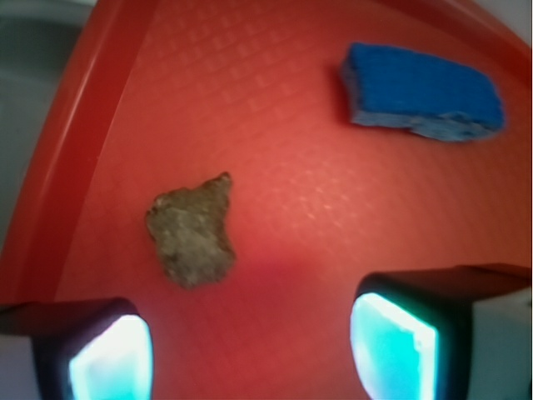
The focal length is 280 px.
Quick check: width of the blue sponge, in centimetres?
3.2 cm

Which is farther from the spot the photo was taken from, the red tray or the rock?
the red tray

